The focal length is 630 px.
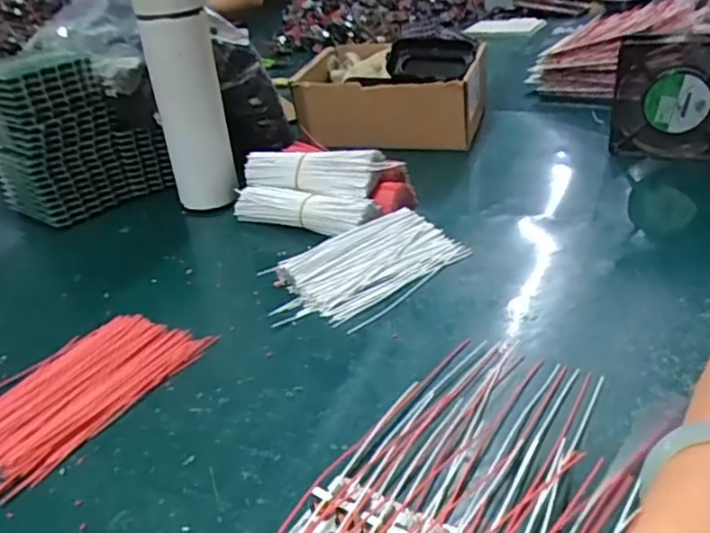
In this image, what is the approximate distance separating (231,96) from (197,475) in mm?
471

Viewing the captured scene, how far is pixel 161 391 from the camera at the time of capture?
1.370 feet

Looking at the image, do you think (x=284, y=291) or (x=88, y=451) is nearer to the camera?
(x=88, y=451)

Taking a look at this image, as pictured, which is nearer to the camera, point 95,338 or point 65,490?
point 65,490

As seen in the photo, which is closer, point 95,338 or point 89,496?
point 89,496

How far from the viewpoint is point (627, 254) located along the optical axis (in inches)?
20.11

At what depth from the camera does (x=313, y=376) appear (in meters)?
0.418

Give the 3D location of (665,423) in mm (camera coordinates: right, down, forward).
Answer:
(172, 87, 349)

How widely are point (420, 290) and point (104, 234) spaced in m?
0.342

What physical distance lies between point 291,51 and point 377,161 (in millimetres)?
870

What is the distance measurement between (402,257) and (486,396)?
18.3 cm

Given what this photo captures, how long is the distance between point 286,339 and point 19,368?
7.66 inches

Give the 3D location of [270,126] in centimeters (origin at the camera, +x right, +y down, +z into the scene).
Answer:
(-9.9, -16.5, 74.2)

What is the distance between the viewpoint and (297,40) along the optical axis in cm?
135.4

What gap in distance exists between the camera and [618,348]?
41.3cm

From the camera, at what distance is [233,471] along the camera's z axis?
35.3cm

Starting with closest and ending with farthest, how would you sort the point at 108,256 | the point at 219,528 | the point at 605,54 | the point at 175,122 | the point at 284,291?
1. the point at 219,528
2. the point at 284,291
3. the point at 108,256
4. the point at 175,122
5. the point at 605,54

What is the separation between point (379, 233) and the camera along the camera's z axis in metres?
0.558

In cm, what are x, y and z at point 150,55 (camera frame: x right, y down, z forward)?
(-19.6, -20.2, 60.1)

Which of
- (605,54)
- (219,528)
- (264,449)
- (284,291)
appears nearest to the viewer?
(219,528)

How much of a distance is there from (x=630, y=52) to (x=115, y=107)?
52.8 centimetres

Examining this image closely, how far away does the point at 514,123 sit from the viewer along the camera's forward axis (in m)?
0.802

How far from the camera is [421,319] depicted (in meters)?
0.464
